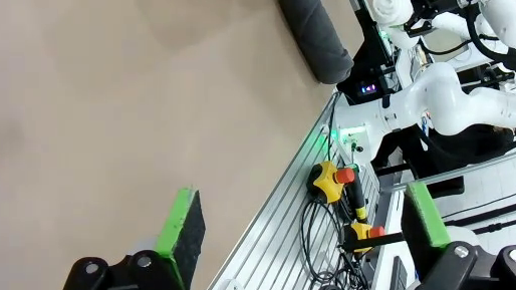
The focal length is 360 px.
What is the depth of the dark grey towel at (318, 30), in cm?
70.2
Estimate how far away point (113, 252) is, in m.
0.261
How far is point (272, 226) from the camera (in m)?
0.700
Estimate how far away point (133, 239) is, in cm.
28.2
